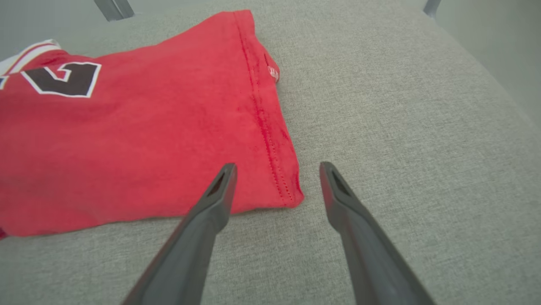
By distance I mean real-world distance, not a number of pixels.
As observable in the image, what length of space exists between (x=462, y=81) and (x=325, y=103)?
0.14 meters

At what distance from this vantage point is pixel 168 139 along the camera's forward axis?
14.7 centimetres

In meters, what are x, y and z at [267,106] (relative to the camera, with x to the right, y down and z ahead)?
(-0.002, -0.034, 0.155)

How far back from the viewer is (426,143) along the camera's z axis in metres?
0.16

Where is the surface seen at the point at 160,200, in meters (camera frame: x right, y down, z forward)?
(-0.072, 0.032, 0.137)

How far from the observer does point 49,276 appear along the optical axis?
5.01 inches

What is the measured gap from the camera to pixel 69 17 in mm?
508

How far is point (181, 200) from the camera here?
0.14 meters

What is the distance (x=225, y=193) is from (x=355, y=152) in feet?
0.37

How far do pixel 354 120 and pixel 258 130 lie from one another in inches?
3.25

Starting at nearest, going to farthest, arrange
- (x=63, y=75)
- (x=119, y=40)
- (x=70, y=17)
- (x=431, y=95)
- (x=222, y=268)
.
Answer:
(x=222, y=268) → (x=63, y=75) → (x=431, y=95) → (x=119, y=40) → (x=70, y=17)

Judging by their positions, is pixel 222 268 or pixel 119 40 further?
pixel 119 40

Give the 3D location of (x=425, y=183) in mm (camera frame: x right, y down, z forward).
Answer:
(112, 23, 148)

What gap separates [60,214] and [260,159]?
142 millimetres

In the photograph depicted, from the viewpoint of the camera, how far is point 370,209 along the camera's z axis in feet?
0.46

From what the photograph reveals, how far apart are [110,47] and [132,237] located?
0.23 meters

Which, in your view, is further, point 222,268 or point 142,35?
point 142,35

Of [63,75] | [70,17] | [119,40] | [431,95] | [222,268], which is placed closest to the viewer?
[222,268]

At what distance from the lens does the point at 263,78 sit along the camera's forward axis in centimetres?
16.4

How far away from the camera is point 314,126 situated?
17.1 centimetres

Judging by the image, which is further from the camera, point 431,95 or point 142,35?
point 142,35

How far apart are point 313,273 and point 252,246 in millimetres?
41

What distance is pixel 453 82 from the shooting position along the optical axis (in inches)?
7.75
